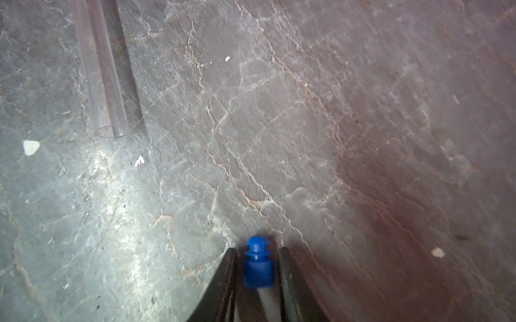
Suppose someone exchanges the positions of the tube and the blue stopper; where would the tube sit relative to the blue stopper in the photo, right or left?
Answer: right
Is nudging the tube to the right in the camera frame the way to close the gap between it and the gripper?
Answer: yes
